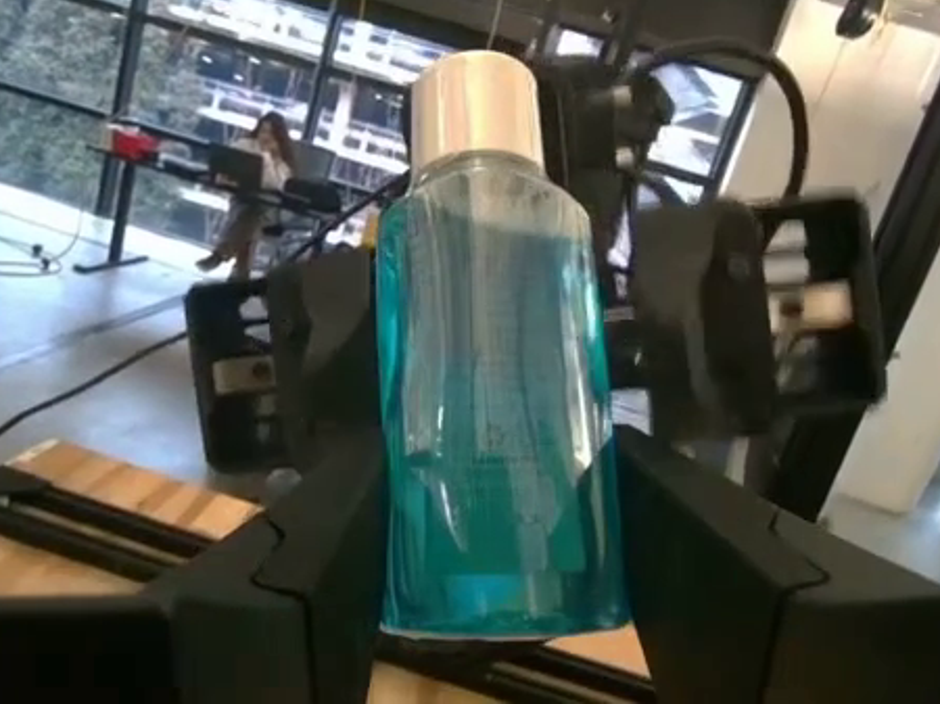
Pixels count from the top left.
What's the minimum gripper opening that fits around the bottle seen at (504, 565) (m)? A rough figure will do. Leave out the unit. 0.03
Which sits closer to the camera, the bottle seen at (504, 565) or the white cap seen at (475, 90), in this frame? bottle
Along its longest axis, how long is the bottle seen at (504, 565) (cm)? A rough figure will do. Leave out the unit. 9
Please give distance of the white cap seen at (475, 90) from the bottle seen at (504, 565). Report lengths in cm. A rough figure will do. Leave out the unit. 7
